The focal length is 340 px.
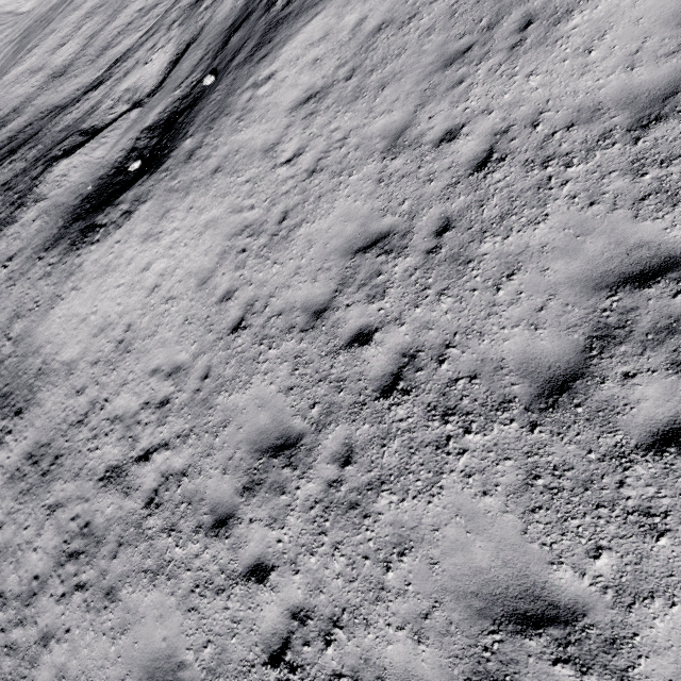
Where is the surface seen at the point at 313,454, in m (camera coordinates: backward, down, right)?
(-5.67, 1.91, -0.45)

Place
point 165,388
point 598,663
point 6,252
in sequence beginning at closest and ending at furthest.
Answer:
point 598,663 < point 165,388 < point 6,252

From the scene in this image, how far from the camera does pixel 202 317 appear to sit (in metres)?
8.59

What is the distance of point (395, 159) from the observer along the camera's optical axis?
6.93m

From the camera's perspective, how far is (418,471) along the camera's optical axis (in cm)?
472

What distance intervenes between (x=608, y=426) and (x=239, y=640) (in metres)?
6.02

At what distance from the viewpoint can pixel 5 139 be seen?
61531mm

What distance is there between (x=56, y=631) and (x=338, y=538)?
7.08m

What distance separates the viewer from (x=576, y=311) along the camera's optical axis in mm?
4375

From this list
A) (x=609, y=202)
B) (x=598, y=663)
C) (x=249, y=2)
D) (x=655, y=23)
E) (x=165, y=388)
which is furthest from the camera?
(x=249, y=2)

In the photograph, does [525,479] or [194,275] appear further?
[194,275]

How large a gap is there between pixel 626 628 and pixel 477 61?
28.8ft

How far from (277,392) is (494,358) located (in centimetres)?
388

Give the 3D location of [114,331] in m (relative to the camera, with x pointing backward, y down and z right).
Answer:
(-10.37, -0.28, -6.88)

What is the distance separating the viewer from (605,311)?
420cm

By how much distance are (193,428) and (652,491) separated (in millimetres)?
7487

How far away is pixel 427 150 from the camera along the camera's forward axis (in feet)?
21.5

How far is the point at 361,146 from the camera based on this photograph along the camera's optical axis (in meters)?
7.62

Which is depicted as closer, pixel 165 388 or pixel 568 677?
pixel 568 677

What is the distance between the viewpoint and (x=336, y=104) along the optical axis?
340 inches

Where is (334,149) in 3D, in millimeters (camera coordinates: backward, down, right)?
(-8102, -4544, -139)

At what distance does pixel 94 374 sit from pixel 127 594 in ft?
20.1

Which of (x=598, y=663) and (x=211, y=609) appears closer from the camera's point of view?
(x=598, y=663)
